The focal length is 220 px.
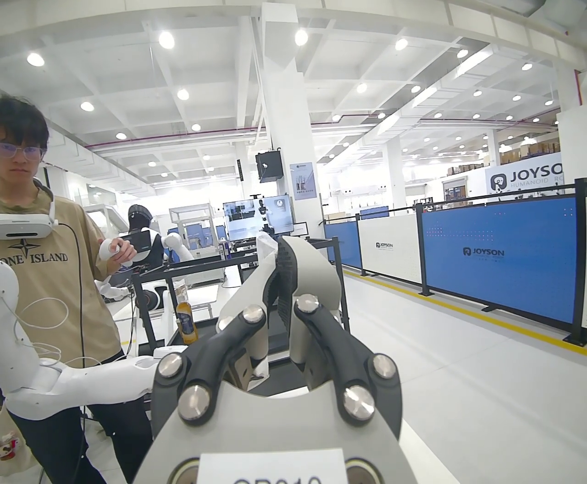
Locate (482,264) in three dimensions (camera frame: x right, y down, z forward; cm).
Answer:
(188.7, 16.7, 204.9)

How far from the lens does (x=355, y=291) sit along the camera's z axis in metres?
3.16

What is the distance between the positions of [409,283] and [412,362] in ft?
5.62

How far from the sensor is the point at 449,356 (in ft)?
5.36

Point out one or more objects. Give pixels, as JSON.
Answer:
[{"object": "tape", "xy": [265, 248]}]

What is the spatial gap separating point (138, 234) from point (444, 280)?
3020mm

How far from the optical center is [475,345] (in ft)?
5.57

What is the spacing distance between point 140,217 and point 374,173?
5.84 meters

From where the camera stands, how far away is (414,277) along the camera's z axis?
2.85 m

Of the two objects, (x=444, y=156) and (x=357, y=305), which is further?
(x=444, y=156)

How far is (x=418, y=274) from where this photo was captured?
277.5 cm

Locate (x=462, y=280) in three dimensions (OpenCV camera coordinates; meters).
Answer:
(1.859, 0.350, 2.273)

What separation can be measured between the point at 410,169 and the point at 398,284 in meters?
4.39

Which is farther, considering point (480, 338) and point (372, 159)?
point (372, 159)

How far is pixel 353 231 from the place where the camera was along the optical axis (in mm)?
3860

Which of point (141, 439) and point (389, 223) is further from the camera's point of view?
point (389, 223)

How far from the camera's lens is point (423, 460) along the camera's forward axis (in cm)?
50.2

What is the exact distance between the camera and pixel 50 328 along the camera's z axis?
633 mm
